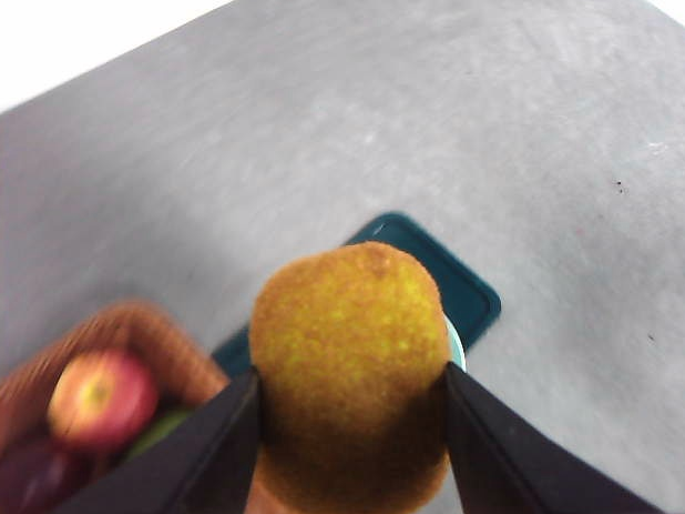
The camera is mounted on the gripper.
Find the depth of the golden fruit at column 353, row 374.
10.9 cm

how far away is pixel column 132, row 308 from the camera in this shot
41.2 cm

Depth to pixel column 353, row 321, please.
11.3 cm

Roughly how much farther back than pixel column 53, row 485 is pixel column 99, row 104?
22.7 cm

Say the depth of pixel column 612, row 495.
6.9 cm

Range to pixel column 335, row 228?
53.9 cm

